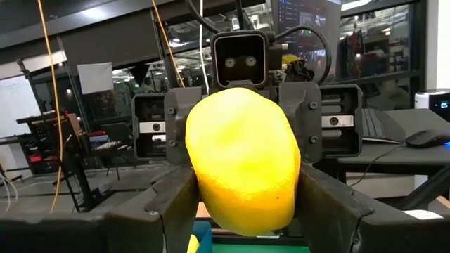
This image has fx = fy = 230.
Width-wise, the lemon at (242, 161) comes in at 4.0 centimeters.
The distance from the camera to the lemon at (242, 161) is 7.8 centimeters.
